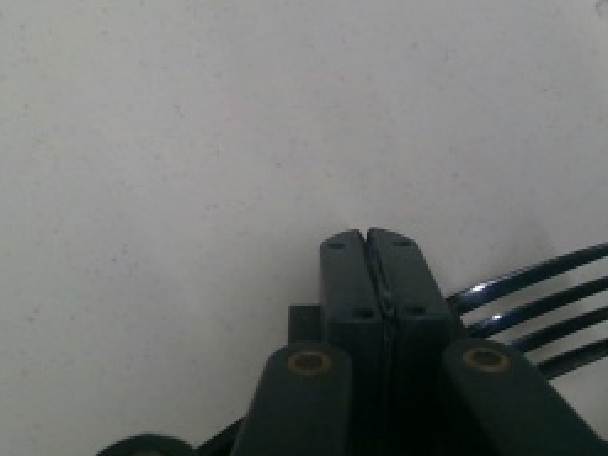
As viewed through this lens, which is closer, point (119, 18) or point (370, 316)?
point (370, 316)

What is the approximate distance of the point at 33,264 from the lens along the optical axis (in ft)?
0.369

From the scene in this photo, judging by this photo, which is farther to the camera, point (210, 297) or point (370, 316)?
point (210, 297)

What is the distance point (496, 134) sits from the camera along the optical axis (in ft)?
0.387

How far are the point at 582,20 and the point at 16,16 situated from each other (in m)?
0.125

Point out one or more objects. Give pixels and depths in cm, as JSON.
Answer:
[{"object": "pale beige plastic tray", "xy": [102, 168], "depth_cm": 11.5}]

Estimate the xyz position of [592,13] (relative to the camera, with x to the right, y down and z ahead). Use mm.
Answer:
(65, -49, 120)

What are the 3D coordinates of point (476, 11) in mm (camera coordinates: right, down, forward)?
(39, -49, 120)

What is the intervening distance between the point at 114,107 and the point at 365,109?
0.054 m

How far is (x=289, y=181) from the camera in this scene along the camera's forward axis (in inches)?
4.56

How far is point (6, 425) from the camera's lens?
10.9 centimetres

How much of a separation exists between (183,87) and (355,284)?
0.062 m

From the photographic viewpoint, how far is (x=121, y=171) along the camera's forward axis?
0.377ft

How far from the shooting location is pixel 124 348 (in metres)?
0.112

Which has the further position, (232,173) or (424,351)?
(232,173)

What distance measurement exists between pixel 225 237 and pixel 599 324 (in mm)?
85

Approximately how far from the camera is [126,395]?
11.1 cm

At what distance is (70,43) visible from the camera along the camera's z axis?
0.117 metres
